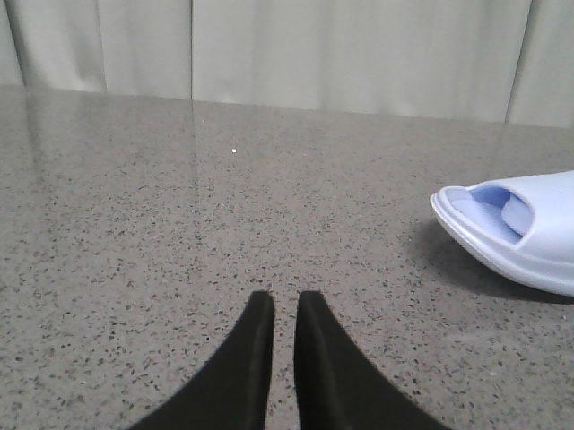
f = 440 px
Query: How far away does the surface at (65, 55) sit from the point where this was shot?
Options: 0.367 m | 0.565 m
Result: 0.565 m
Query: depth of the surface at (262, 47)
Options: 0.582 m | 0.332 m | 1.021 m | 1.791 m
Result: 0.582 m
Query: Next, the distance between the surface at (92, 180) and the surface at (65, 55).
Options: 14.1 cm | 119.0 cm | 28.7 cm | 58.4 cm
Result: 28.7 cm
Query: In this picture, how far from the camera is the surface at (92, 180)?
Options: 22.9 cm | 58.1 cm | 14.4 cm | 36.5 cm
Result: 36.5 cm
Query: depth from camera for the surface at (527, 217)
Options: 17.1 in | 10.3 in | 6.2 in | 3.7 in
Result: 10.3 in
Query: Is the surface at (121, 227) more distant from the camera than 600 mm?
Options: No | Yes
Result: No
